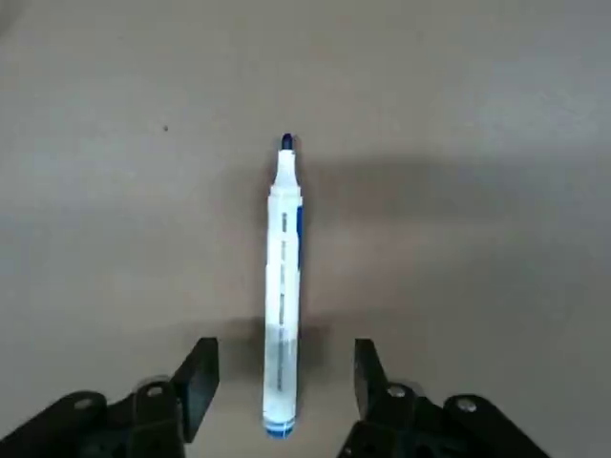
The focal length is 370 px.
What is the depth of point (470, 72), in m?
0.155
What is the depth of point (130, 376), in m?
0.171
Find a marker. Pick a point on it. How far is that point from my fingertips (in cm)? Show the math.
Where the fingertips would meet: at (287, 354), depth ~ 15.6 cm
Marker: at (284, 200), depth ~ 15.5 cm
Forward = object depth - fingertip depth = 15.5 - 15.6 = -0.1 cm
Right of the fingertips ~ -0.1 cm
Down from the fingertips ~ -6.5 cm
Total distance = sqrt(forward**2 + right**2 + down**2) = sqrt((-0.1)**2 + (-0.1)**2 + (-6.5)**2) = 6.5 cm
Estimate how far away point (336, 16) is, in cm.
15.1
